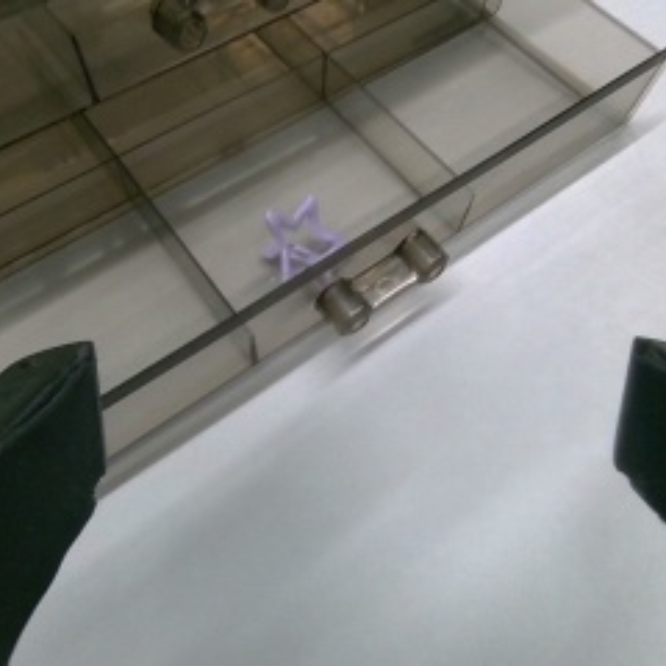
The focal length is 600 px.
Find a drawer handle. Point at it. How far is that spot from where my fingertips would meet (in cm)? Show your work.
Where the fingertips would meet: at (348, 373), depth: about 11.4 cm
Drawer handle: at (412, 265), depth: about 15.3 cm
Ahead = object depth - fingertip depth = 15.3 - 11.4 = 3.9 cm
Right of the fingertips: about 1.9 cm
Down from the fingertips: about -2.5 cm
Distance = sqrt(ahead^2 + right^2 + down^2) = sqrt(3.9^2 + 1.9^2 + (-2.5)^2) = 5.0 cm
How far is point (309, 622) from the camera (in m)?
0.130
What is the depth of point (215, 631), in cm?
12.9
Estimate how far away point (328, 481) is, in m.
0.144
